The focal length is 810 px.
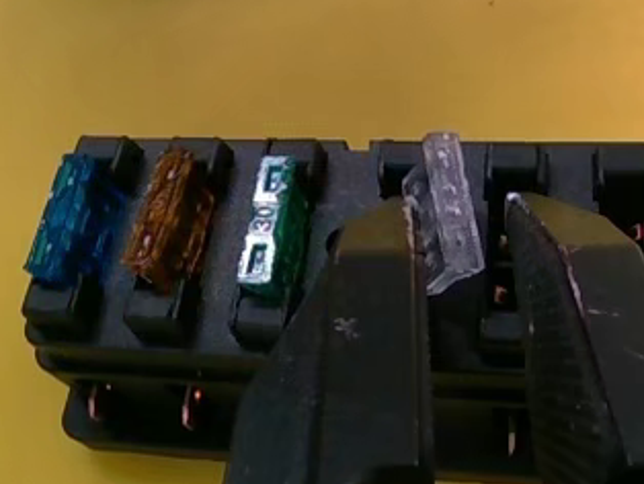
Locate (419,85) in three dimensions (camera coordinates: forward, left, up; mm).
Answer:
(156, -19, 31)

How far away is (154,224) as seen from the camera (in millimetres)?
118

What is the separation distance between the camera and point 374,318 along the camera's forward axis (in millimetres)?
72

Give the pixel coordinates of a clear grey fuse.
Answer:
(448, 206)

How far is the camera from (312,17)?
0.553ft

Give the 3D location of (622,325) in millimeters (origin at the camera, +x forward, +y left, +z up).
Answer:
(69, -26, -7)

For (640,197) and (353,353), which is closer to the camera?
(353,353)

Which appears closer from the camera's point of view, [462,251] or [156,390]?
[462,251]

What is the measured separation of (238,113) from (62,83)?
0.135ft

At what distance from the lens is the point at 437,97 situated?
6.06 inches

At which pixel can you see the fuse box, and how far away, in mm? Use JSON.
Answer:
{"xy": [316, 224], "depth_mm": 121}

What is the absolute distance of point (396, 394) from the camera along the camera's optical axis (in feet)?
0.213

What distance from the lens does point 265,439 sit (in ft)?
0.215

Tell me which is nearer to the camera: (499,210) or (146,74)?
(499,210)

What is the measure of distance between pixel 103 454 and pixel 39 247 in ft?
0.125

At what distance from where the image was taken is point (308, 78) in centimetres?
16.2

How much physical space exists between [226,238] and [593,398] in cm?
7.1

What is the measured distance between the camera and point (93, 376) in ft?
0.425

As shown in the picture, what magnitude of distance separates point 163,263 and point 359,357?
54 millimetres
